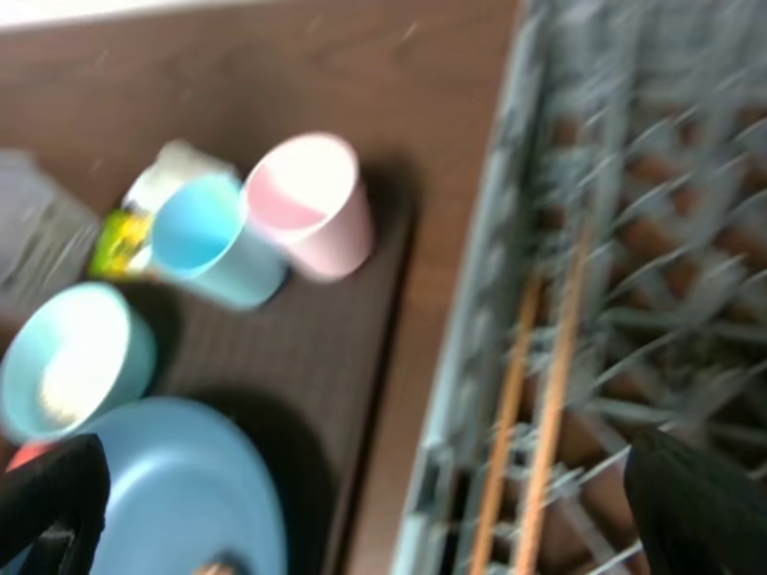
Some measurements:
If the image were mirrored left to right before planning, on which side, right or left, would the light-blue cup at pixel [224, 277] appear?
Answer: Right
In a list sorted by decreasing x-coordinate, would an object exactly at the image centre come after or before the light-blue cup at pixel [224, 277]?
Answer: Before
